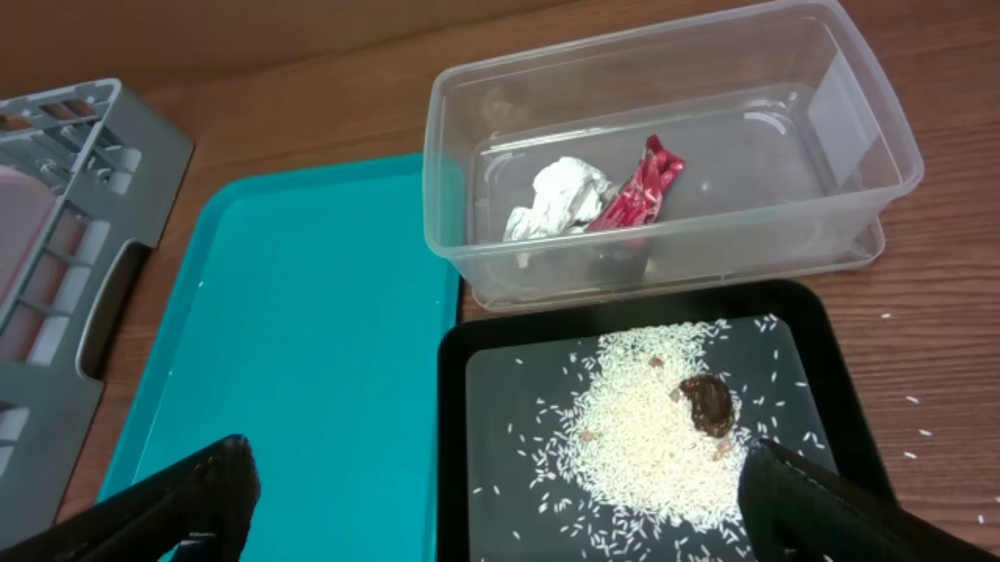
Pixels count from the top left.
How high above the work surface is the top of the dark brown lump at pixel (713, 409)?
0.026 m
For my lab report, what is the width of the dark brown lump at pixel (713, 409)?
0.025 m
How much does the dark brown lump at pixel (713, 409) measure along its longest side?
0.043 m
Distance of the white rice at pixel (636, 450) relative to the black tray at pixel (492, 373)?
0.122 m
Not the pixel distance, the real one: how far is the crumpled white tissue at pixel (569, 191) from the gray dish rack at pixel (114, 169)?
0.484 m
